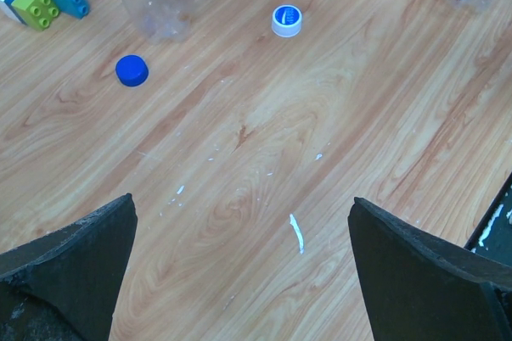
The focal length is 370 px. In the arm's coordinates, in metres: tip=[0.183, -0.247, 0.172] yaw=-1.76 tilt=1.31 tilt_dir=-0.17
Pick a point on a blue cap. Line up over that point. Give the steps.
Blue cap: at (132, 71)
Where the gripper would land: (255, 264)
Gap right in the image ≈ -0.118 m
Gap up in the image ≈ 0.178 m
Image right, in the arm's axes = (cos(yaw), sin(yaw)) = (cos(-1.76), sin(-1.76)) = (-0.188, -0.982)
Image up, in the arm's axes = (-sin(yaw), cos(yaw)) = (0.982, -0.188)
Move = gap right × image right + gap up × image up = -0.118 × (-0.188, -0.982) + 0.178 × (0.982, -0.188) = (0.197, 0.082) m
Goal = tip + move = (0.183, -0.247) + (0.197, 0.082) = (0.380, -0.165) m
Distance to move = √(0.197² + 0.082²) = 0.213 m
Lined up to begin with (within 0.02 m)? 0.213 ≥ 0.02, so no
